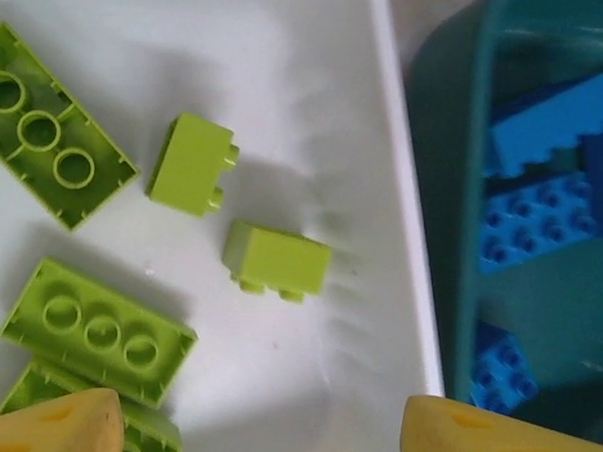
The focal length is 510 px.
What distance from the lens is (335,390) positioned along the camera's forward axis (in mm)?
224

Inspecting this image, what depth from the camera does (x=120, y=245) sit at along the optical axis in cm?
19.0

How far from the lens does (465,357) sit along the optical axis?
6.79 inches

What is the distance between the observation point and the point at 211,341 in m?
0.207

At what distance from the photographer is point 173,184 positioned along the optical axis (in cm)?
16.5

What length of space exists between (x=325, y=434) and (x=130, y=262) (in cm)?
11.5

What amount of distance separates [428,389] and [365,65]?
10.7 centimetres

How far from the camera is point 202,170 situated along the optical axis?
0.552ft

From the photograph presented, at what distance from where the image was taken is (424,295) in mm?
165

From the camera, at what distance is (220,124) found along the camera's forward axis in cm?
19.9

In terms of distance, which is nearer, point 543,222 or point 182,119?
point 182,119

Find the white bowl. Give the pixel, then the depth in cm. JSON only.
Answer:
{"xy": [281, 35], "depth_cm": 19.5}

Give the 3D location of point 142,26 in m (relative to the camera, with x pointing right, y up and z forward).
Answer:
(-0.059, 0.074, 0.184)

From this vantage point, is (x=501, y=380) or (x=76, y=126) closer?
(x=76, y=126)

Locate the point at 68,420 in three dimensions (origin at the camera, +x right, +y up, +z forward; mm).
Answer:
(-36, -30, 74)

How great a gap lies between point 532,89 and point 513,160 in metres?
0.054

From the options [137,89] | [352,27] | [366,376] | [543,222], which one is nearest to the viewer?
[352,27]

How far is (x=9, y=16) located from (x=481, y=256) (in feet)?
0.675
